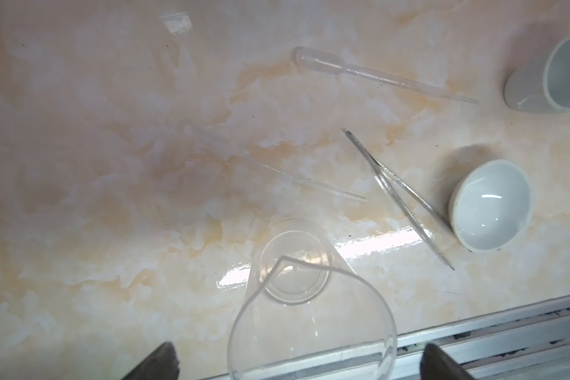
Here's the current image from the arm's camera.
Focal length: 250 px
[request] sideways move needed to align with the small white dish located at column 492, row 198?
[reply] 15.9 centimetres to the right
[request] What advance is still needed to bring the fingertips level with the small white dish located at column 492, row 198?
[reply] Around 12.2 centimetres
